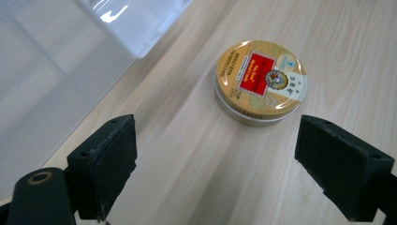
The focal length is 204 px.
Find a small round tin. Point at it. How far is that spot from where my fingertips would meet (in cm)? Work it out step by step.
Where the fingertips would meet: pixel (216, 126), depth ≈ 11.4 cm
Small round tin: pixel (259, 82), depth ≈ 15.1 cm
Ahead = object depth − fingertip depth = 15.1 − 11.4 = 3.7 cm
Right of the fingertips ≈ 3.6 cm
Down from the fingertips ≈ -3.0 cm
Straight-line distance = √(ahead² + right² + down²) = √(3.7² + 3.6² + (-3.0)²) = 6.0 cm
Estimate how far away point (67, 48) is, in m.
0.19
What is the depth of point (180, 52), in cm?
19.5
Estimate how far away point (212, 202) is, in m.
0.14
